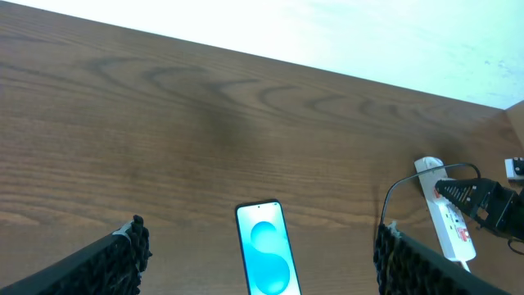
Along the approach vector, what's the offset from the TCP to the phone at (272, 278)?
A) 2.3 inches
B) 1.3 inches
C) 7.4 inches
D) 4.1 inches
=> C) 7.4 inches
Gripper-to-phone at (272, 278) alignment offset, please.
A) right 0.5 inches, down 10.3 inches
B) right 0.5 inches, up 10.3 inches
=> A) right 0.5 inches, down 10.3 inches
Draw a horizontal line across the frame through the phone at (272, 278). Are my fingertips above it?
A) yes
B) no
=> A) yes
